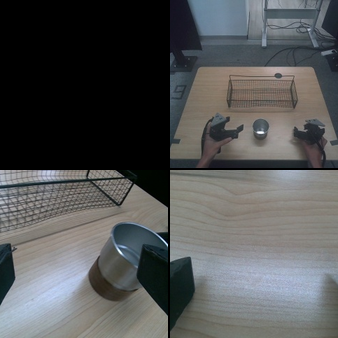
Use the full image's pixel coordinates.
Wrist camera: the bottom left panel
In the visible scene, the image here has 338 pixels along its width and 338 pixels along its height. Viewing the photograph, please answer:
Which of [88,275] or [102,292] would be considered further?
[88,275]

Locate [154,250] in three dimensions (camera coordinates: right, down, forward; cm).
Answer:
(4.1, -0.2, 9.5)

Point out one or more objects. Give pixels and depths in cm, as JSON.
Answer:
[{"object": "cup", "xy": [124, 259], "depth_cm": 16.1}]

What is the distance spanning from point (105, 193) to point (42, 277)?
31.8 centimetres

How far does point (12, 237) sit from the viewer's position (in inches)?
9.12

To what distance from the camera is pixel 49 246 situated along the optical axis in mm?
246

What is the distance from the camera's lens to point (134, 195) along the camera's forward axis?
48.0 cm

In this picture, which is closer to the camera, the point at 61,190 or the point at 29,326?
the point at 29,326

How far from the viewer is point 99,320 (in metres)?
0.20

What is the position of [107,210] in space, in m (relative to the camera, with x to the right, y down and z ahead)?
(0.055, -0.104, 0.374)

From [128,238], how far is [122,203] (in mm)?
234

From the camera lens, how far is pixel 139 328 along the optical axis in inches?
8.22

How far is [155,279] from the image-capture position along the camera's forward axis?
0.297 feet

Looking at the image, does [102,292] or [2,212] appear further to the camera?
[2,212]

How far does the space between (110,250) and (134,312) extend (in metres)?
0.10

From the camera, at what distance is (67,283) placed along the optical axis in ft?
0.70

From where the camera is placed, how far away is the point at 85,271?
0.24 metres

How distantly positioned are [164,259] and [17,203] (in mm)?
284
